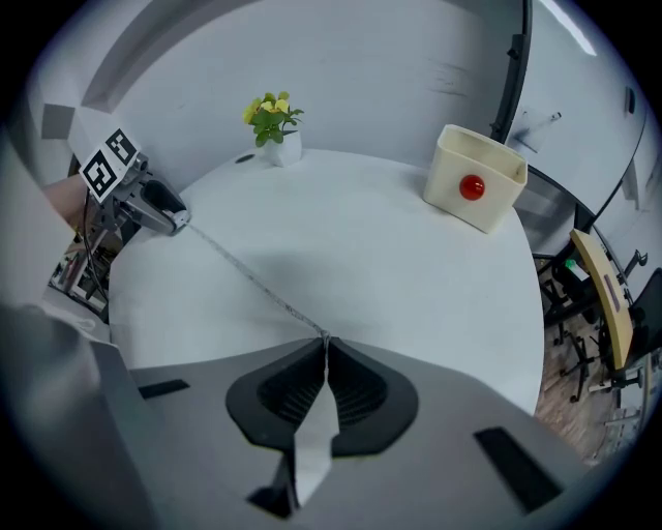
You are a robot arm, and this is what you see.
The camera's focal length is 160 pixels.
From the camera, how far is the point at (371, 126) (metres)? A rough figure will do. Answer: ~0.48 metres
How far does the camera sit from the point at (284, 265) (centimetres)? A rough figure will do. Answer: ~16 centimetres
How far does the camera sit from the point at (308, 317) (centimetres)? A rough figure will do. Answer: ~12 centimetres
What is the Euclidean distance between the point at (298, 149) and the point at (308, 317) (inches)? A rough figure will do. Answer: ~14 inches
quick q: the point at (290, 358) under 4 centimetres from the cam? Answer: no
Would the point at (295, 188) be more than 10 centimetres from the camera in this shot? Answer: yes
